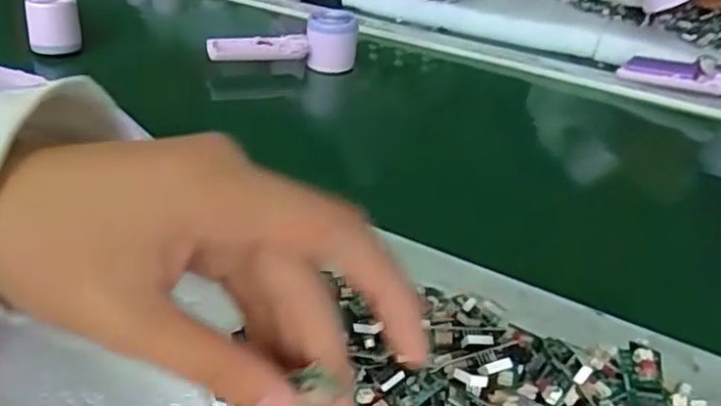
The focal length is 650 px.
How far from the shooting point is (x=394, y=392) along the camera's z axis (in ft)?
0.96

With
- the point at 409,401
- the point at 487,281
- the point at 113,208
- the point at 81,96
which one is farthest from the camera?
the point at 487,281

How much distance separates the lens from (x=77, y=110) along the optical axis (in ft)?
0.73

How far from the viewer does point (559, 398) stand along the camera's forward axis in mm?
278

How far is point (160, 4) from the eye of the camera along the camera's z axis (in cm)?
100.7

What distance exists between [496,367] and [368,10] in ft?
2.23

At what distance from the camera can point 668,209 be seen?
4.109ft

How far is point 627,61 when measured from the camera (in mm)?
779

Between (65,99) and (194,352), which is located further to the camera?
(65,99)

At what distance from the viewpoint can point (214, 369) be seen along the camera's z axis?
190 mm

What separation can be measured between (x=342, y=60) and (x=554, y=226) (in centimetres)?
70.2

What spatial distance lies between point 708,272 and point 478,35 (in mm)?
693

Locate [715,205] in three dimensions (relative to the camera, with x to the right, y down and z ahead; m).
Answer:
(0.591, 0.011, 1.233)

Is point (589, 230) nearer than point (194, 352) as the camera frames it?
No

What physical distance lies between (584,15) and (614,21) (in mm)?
38

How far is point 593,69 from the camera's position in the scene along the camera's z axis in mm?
787

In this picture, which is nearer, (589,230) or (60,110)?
(60,110)

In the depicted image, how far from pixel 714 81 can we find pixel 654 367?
507 mm

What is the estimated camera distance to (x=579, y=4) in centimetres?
87.2

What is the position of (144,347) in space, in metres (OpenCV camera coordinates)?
(-0.066, 0.045, 0.188)

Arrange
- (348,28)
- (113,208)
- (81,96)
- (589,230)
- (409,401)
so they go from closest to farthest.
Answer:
(113,208)
(81,96)
(409,401)
(348,28)
(589,230)

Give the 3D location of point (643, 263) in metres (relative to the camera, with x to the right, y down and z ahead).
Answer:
(0.507, 0.117, 1.297)

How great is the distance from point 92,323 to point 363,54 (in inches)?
31.74
